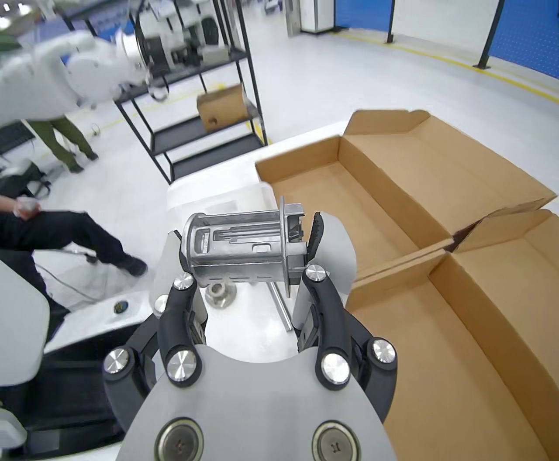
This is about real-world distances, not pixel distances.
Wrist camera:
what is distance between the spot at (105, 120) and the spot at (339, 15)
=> Approximately 395.1 centimetres.
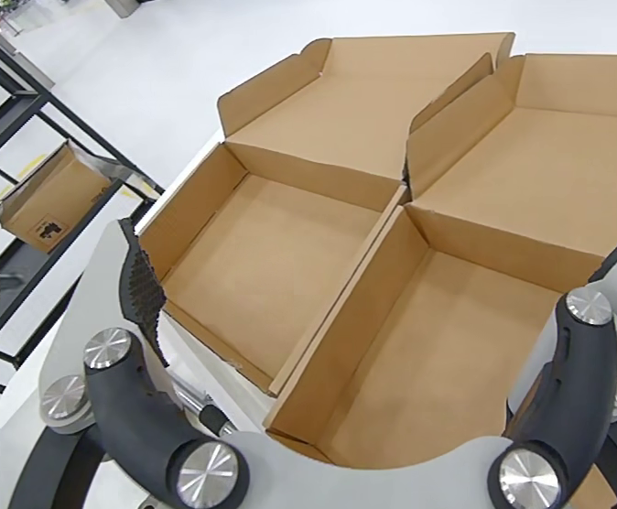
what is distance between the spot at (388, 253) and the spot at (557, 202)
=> Approximately 14.9 centimetres.
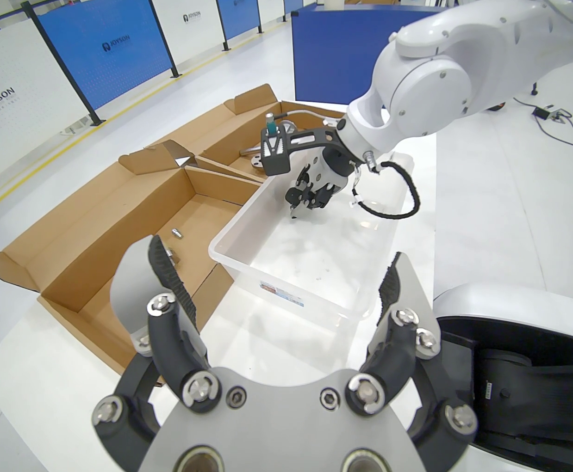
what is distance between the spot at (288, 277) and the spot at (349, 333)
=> Approximately 11.7 centimetres.
